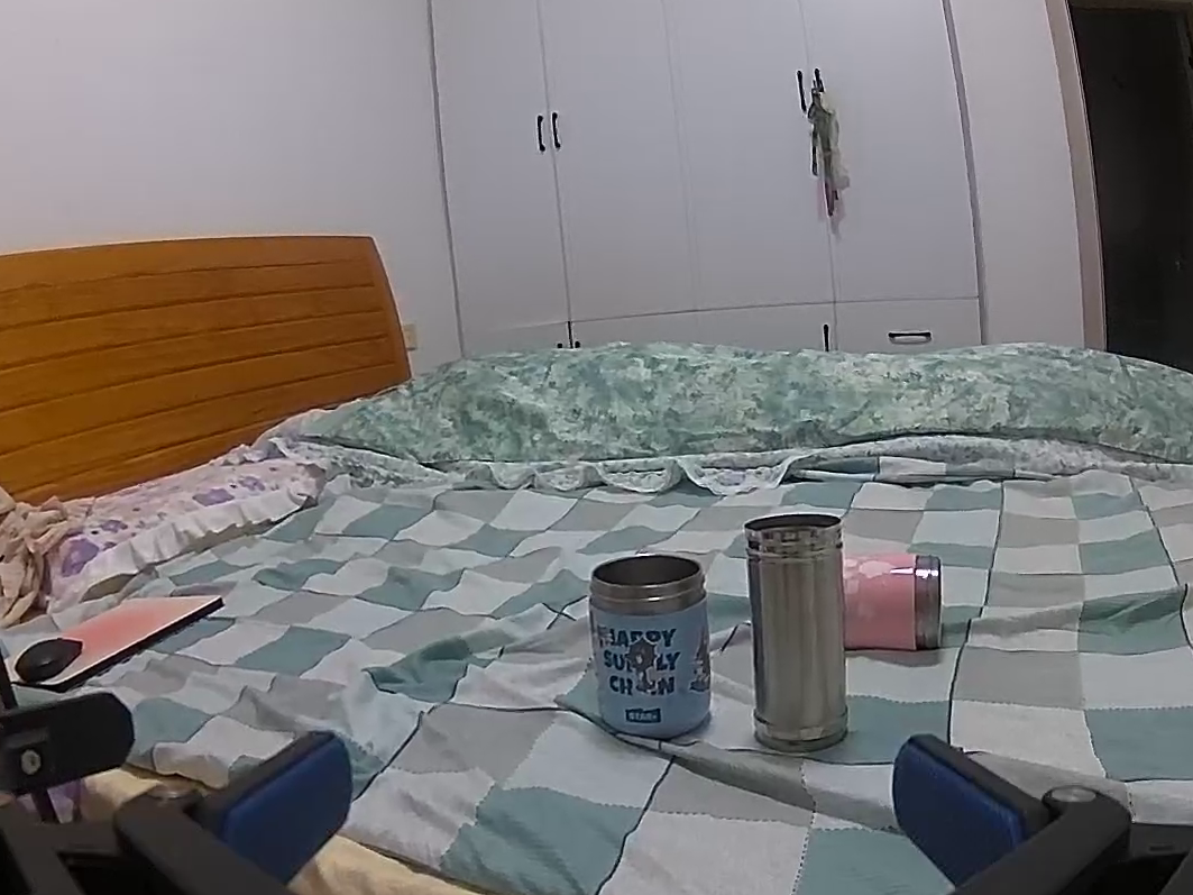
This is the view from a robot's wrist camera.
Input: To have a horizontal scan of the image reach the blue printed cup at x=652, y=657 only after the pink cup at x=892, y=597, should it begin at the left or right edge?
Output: right
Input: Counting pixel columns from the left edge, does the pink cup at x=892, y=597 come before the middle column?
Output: no
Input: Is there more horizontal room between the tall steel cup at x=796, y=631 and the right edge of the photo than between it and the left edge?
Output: no
